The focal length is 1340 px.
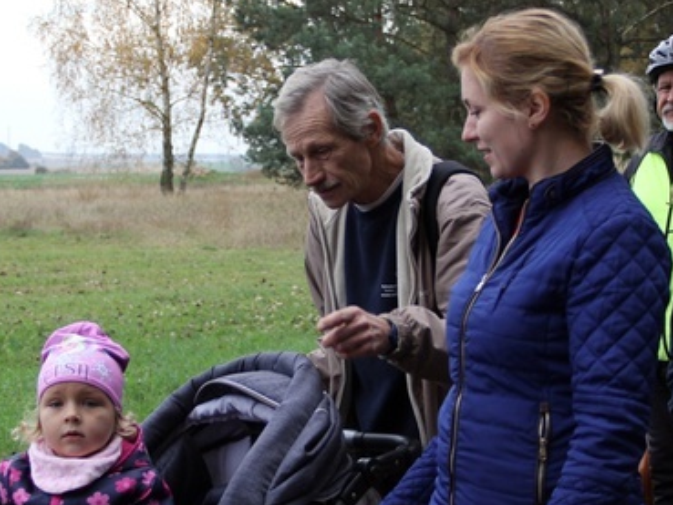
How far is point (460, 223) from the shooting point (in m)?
3.58

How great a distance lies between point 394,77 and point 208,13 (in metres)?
13.5

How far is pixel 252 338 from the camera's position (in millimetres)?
11640

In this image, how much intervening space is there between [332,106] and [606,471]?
1.45 metres

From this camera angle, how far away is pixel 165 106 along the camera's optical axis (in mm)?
38691

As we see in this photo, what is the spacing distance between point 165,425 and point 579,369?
1.63m

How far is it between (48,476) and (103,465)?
15 centimetres

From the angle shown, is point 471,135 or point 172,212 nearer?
point 471,135

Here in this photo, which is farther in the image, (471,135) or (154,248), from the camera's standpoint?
(154,248)

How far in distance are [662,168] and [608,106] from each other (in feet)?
1.13

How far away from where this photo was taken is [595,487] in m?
2.58

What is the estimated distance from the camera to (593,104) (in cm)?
290

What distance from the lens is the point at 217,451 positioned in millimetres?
3933

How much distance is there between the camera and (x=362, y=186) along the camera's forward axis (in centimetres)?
374

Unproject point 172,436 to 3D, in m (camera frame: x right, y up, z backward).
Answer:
(-0.48, -0.54, -3.94)

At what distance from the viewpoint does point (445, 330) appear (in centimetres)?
304

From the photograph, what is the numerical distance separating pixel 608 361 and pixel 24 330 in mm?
10437

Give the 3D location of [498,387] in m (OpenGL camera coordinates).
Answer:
(0.33, -0.28, -2.78)

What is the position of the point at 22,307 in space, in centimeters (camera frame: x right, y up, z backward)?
(-345, -60, -1462)

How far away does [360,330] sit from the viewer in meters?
3.23

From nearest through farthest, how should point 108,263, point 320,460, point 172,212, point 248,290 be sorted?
point 320,460 < point 248,290 < point 108,263 < point 172,212

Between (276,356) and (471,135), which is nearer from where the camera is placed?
(471,135)

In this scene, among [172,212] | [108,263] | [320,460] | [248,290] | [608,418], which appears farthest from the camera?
[172,212]
